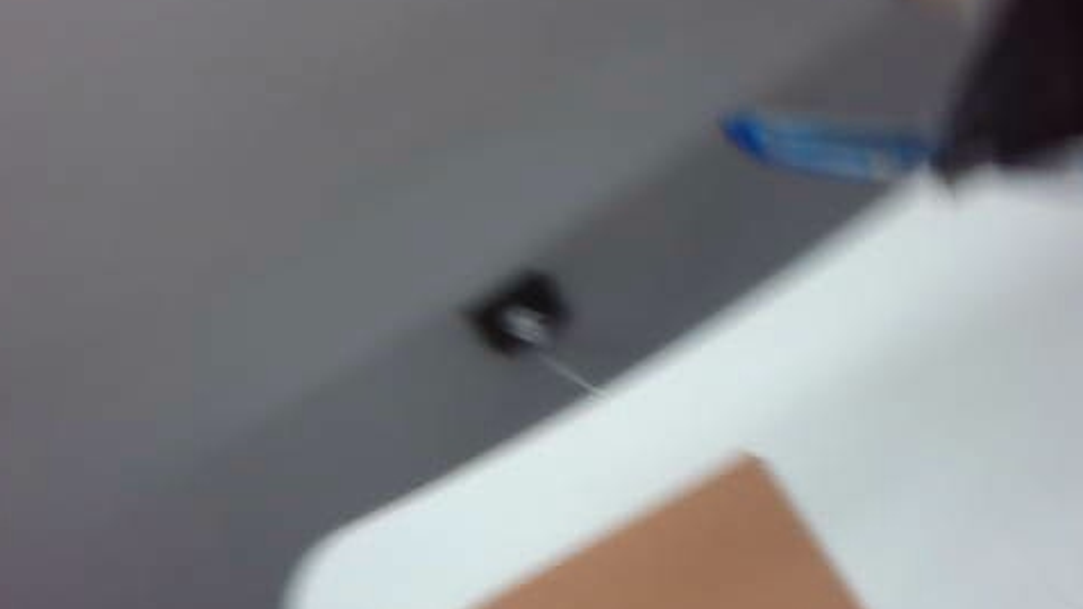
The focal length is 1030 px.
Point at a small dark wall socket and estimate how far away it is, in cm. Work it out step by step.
Pixel: (523, 319)
Edge pixels: (485, 341), (560, 294)
Span in the image = sqrt((560 - 485)^2 + (341 - 294)^2) = 89 px
Real span: about 9.1 cm
Distance from the camera = focal length * real span / span in the image = 1030 * 9.1 / 89 = 105.3 cm
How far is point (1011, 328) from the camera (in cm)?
53.5
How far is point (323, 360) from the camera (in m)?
0.972
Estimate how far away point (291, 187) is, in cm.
82.1
